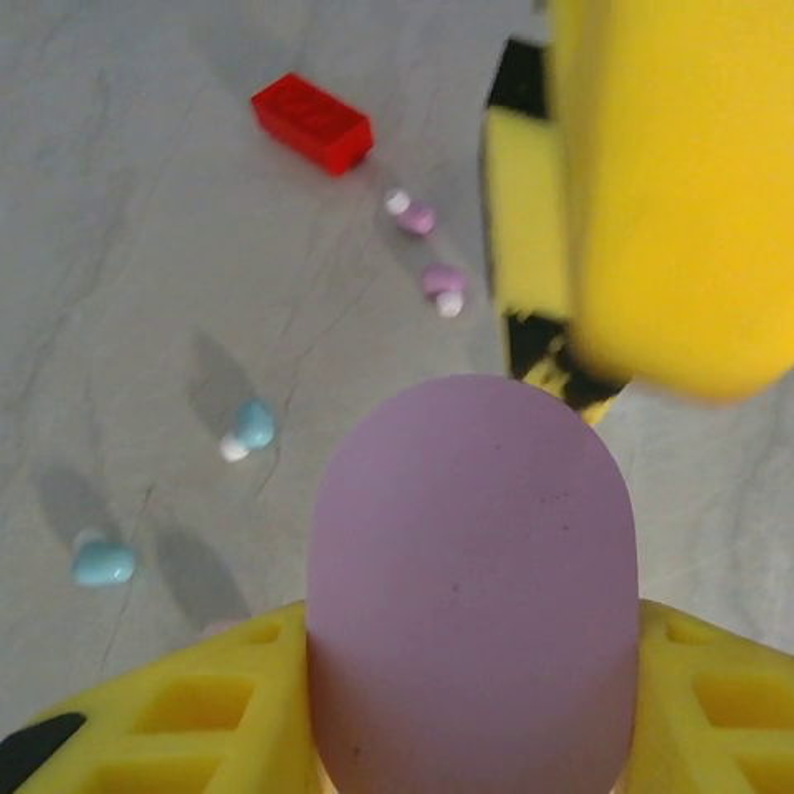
[INFO] width of the red brick: 4 cm
[INFO] the red brick compared to the lavender charging case, nearer: the lavender charging case
[INFO] real length of the red brick: 7 cm
